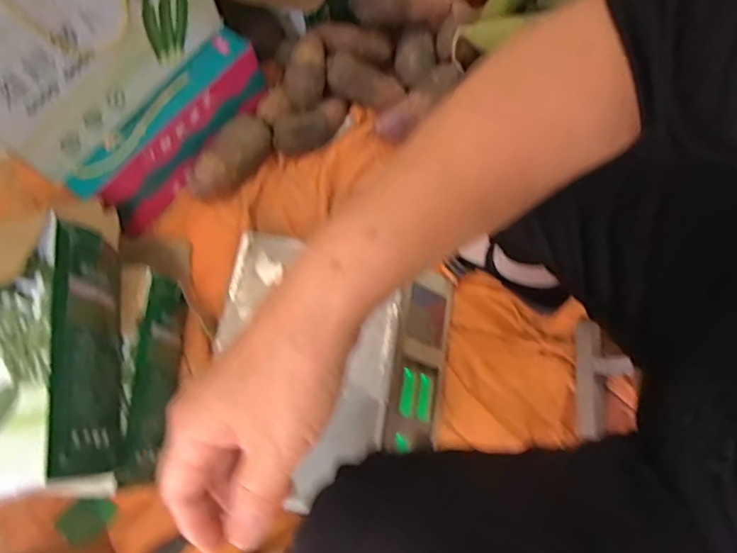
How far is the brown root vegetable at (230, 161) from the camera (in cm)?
82.6
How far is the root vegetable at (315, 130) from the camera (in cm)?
85.0
